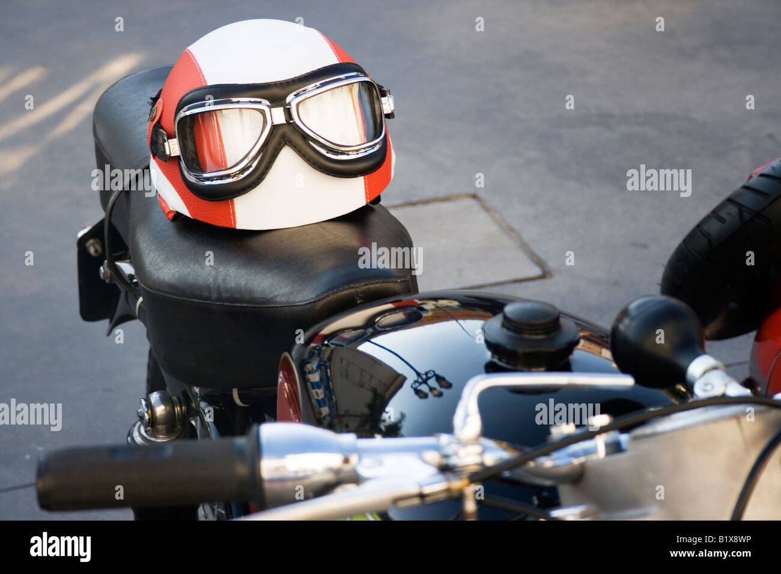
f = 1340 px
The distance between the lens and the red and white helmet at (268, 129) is 120.9 cm.
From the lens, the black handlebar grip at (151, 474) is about 78.0 cm away.
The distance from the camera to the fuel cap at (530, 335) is 97.2 cm.
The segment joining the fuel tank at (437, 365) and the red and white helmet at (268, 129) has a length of 30.9 cm.
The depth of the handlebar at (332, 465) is 78.8 cm.
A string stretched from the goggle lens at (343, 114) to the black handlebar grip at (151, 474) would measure 56.0 cm.
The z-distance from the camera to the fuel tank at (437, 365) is 102.7 cm.
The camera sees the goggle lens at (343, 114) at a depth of 126.0 cm.
